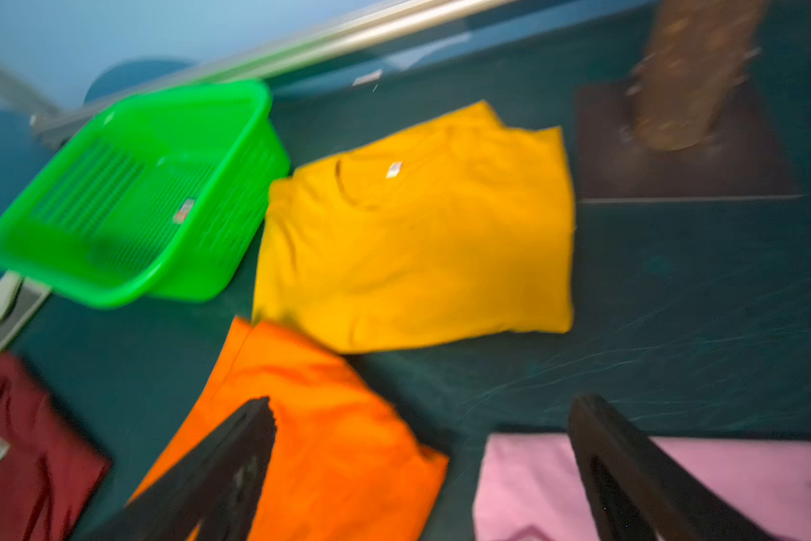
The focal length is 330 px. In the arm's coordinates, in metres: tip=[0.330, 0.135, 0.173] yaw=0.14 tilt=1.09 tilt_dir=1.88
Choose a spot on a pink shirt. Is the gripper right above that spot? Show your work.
Pink shirt: at (529, 483)
Going straight down, the gripper lands at: (489, 461)
Gap right in the picture ≈ 0.023 m
Gap up in the picture ≈ -0.012 m
Picture right, in the arm's axes = (cos(yaw), sin(yaw)) = (cos(0.14), sin(0.14)) = (0.990, 0.140)
Picture up, in the arm's axes = (-sin(yaw), cos(yaw)) = (-0.140, 0.990)
Move = gap right × picture right + gap up × picture up = 0.023 × (0.990, 0.140) + (-0.012) × (-0.140, 0.990) = (0.024, -0.009) m
Goal = tip + move = (0.330, 0.135) + (0.024, -0.009) = (0.354, 0.126) m
Length of the move = √(0.024² + (-0.009)²) = 0.026 m
Lined up (within 0.02 m)? 0.026 ≥ 0.02, so no
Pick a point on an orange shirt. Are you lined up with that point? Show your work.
Orange shirt: at (314, 413)
Going straight down, the gripper lands at: (489, 461)
Gap right in the picture ≈ -0.132 m
Gap up in the picture ≈ 0.029 m
Picture right, in the arm's axes = (cos(yaw), sin(yaw)) = (cos(0.14), sin(0.14)) = (0.990, 0.140)
Picture up, in the arm's axes = (-sin(yaw), cos(yaw)) = (-0.140, 0.990)
Move = gap right × picture right + gap up × picture up = -0.132 × (0.990, 0.140) + 0.029 × (-0.140, 0.990) = (-0.135, 0.010) m
Goal = tip + move = (0.330, 0.135) + (-0.135, 0.010) = (0.195, 0.145) m
Length of the move = √((-0.135)² + 0.010²) = 0.135 m
Lined up (within 0.02 m)? 0.135 ≥ 0.02, so no
